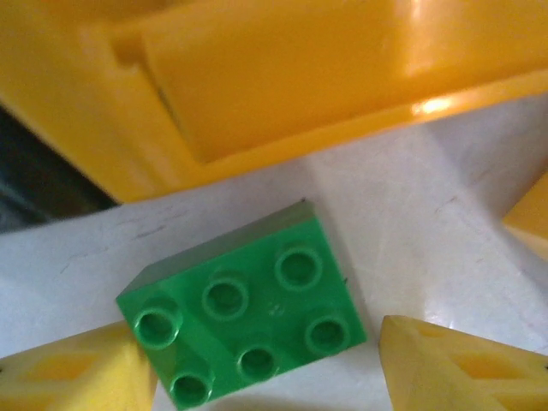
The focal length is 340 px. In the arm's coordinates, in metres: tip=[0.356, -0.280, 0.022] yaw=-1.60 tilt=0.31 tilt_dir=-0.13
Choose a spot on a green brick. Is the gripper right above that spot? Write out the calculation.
Green brick: at (250, 306)
Where the gripper would land: (271, 333)
Gap right in the image ≈ -0.005 m
Gap up in the image ≈ 0.017 m
Image right, in the arm's axes = (cos(yaw), sin(yaw)) = (cos(-1.60), sin(-1.60)) = (-0.029, -1.000)
Image up, in the arm's axes = (-sin(yaw), cos(yaw)) = (1.000, -0.029)
Move = gap right × image right + gap up × image up = -0.005 × (-0.029, -1.000) + 0.017 × (1.000, -0.029) = (0.017, 0.005) m
Goal = tip + move = (0.356, -0.280) + (0.017, 0.005) = (0.373, -0.275) m
Length of the move = √(0.017² + 0.005²) = 0.018 m
Lined up (within 0.02 m)? 0.018 < 0.02, so yes
